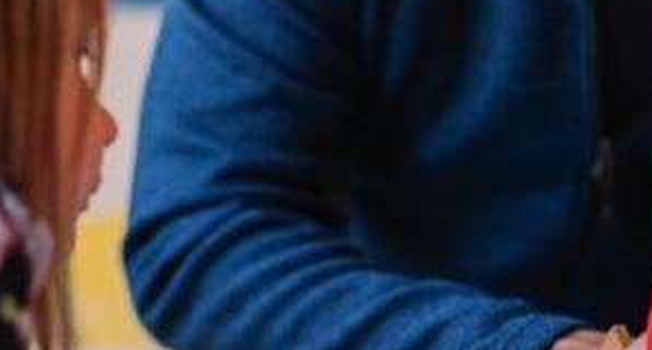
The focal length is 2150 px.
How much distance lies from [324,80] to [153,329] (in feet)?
0.65

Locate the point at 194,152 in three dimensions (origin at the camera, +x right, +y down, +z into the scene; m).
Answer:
(-0.08, -0.01, 1.40)

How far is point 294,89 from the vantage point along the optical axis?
1.40 metres

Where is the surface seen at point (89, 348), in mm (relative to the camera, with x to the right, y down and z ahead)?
(-367, 271, 3393)

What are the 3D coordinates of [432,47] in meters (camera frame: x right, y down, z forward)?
(0.07, -0.09, 1.47)

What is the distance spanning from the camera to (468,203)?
4.94 ft

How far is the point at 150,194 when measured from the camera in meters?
1.42

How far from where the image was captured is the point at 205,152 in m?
1.39

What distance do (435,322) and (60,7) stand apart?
0.38 m

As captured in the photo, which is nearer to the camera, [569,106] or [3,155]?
[3,155]

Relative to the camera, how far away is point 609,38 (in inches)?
58.2

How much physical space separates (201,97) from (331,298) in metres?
0.18

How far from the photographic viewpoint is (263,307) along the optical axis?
133 centimetres

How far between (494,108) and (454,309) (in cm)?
24

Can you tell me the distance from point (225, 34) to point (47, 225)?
48 centimetres

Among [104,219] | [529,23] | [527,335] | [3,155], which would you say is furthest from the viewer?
[104,219]

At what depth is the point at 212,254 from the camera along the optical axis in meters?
1.36

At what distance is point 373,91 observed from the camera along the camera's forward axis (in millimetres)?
1479

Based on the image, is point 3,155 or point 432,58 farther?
point 432,58

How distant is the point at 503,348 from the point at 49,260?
0.36 meters

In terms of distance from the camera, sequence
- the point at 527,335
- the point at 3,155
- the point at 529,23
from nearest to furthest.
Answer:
the point at 3,155, the point at 527,335, the point at 529,23

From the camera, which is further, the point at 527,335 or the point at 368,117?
the point at 368,117

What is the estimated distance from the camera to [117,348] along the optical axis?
339 cm
